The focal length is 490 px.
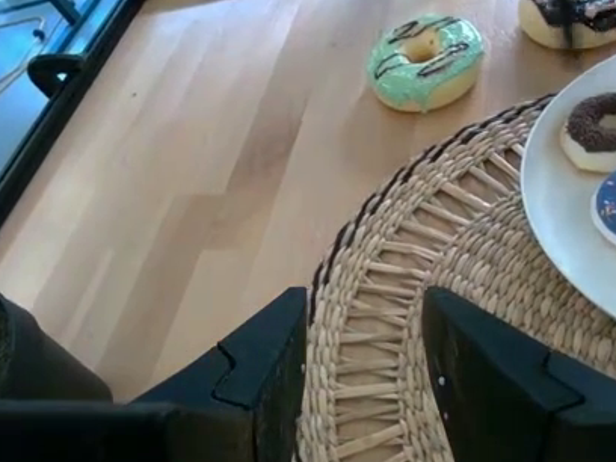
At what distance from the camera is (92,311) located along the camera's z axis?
14.48 inches

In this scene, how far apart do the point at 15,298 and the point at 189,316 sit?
0.180m

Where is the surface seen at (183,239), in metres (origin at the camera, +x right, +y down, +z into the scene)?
(-0.096, 0.006, 0.376)

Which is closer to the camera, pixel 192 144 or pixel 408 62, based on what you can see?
pixel 408 62

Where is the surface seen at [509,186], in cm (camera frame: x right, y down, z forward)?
(12.1, -2.7, 29.3)

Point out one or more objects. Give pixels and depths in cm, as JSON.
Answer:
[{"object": "round woven straw mat", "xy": [488, 261], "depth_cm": 27.2}, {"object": "mint-green iced donut", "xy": [426, 62], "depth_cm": 34.1}]

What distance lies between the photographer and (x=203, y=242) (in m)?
0.367

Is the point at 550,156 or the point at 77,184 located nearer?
the point at 550,156

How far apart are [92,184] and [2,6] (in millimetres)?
4404

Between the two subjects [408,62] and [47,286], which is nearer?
[408,62]

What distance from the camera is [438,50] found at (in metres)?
0.345

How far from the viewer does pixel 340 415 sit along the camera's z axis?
0.255 metres

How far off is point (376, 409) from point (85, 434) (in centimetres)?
23.3

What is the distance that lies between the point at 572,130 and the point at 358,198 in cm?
13.5

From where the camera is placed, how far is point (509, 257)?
0.269 m

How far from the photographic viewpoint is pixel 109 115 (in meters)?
0.514

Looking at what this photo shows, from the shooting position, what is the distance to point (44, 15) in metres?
3.419

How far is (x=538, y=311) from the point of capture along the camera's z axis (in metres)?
0.248
